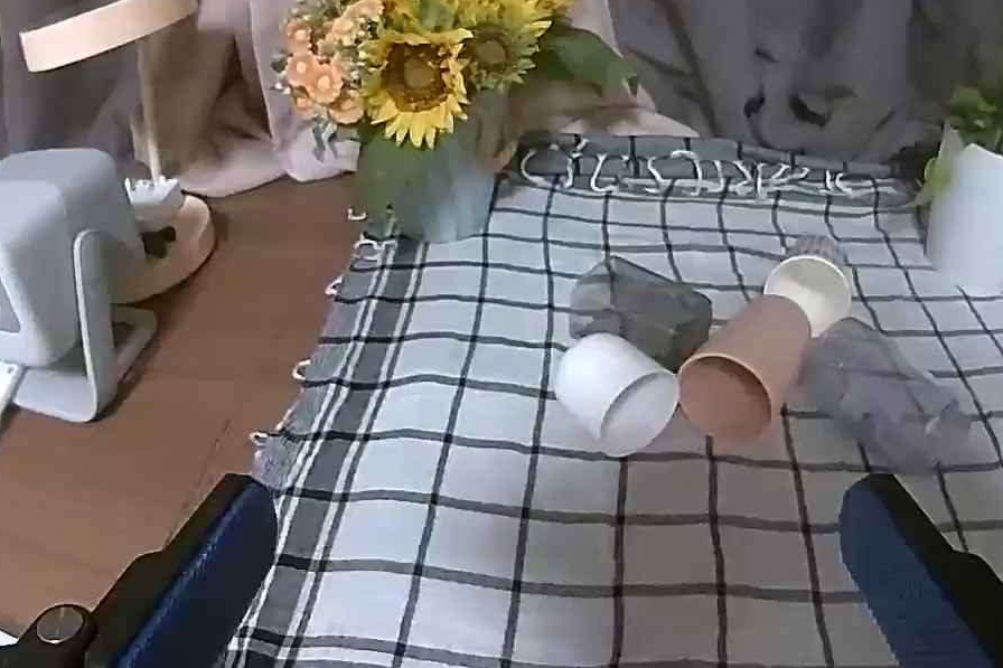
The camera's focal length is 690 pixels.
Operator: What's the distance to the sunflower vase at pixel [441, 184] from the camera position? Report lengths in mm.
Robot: about 628 millimetres
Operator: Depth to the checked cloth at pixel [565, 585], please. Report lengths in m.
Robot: about 0.372 metres
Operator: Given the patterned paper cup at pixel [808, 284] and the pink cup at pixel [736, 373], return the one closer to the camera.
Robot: the pink cup
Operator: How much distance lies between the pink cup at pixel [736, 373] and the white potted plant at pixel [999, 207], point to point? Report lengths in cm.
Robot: about 33.6 centimetres
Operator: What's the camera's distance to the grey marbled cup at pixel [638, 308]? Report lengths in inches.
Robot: about 20.1 inches
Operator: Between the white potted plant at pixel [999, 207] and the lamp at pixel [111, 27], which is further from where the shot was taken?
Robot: the white potted plant
